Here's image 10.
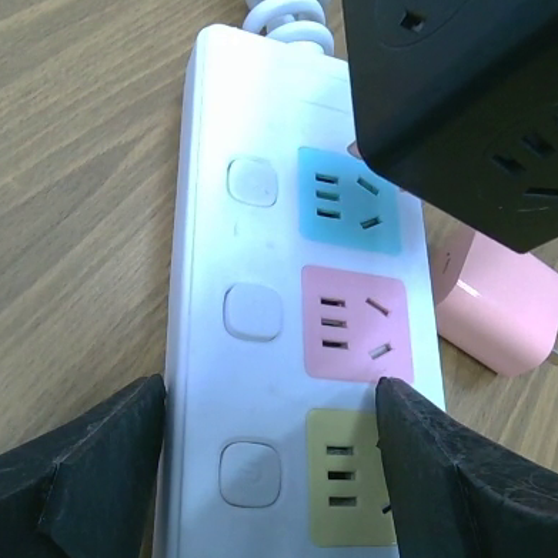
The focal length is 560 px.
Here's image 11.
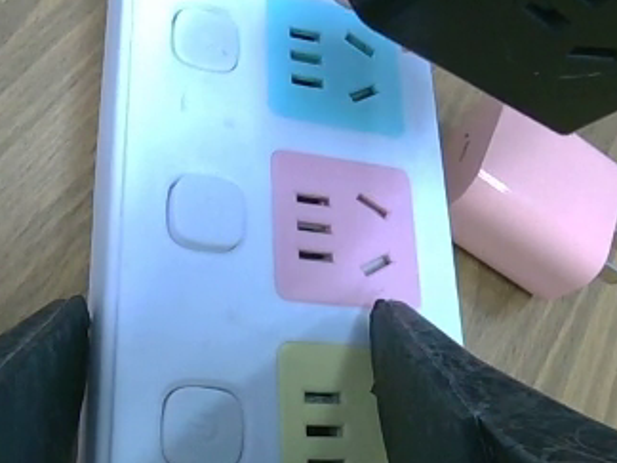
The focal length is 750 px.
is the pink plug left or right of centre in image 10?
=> Right
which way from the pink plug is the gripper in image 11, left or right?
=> Left
